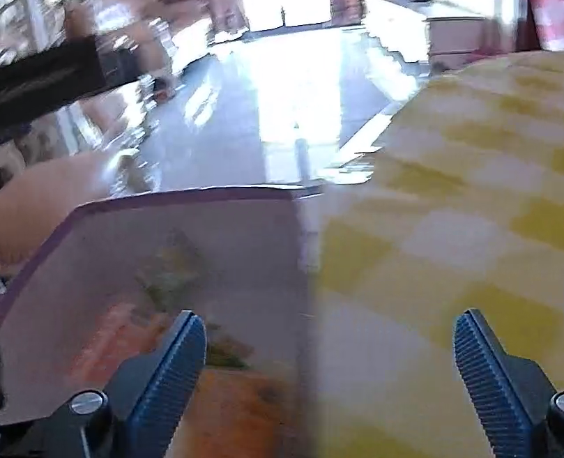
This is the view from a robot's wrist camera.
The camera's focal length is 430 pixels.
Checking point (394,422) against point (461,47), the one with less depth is point (394,422).
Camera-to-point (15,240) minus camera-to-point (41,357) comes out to 720 mm.
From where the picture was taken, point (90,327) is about 402 mm away.
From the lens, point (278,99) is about 3034 mm away.
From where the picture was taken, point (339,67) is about 3528 mm away.
